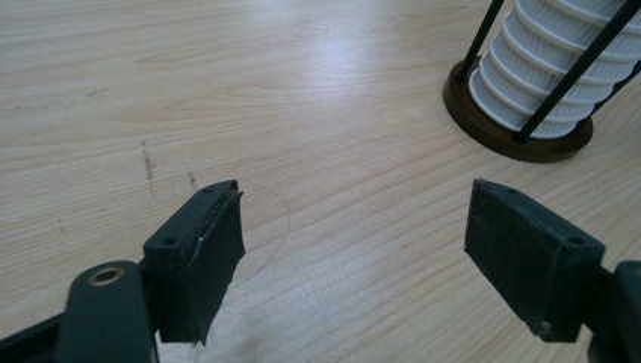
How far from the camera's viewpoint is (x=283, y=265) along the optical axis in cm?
15.9

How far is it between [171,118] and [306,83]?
0.315ft

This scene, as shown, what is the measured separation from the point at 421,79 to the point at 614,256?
0.17 metres

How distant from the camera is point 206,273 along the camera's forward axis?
0.07m

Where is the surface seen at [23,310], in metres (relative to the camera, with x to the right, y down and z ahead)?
(-0.123, 0.054, 0.135)

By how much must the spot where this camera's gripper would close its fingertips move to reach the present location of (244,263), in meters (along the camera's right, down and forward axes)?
(-0.047, 0.032, 0.044)

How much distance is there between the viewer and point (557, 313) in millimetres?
67

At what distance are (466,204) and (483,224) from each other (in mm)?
112

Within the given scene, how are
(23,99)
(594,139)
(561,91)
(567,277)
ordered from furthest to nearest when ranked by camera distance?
(594,139), (23,99), (561,91), (567,277)

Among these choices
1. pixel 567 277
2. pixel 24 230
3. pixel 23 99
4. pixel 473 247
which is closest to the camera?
pixel 567 277

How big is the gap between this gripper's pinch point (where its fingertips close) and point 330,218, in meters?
0.07

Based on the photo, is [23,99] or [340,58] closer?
[23,99]

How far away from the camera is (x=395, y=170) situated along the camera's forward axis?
0.20m

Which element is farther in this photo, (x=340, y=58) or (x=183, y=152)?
(x=340, y=58)

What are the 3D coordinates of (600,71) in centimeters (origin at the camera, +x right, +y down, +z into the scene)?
(15.2, -6.0, 17.7)

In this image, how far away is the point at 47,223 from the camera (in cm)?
15.8

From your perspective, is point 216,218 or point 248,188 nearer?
point 216,218

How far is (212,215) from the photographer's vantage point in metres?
0.08

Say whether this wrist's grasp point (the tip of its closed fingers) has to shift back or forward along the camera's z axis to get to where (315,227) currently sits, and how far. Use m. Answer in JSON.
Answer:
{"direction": "forward", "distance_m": 0.060}

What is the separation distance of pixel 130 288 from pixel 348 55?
249 mm

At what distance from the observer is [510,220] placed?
7.9cm

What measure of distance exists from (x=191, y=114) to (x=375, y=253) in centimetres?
14.4

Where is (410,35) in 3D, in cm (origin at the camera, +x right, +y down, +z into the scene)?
(8.2, -13.4, 29.8)

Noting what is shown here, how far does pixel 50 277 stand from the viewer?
144mm

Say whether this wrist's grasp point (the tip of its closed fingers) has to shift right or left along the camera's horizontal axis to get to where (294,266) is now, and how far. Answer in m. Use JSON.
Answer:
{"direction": "left", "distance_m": 0.023}

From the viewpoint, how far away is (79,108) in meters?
0.20

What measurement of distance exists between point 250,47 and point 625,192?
11.20 inches
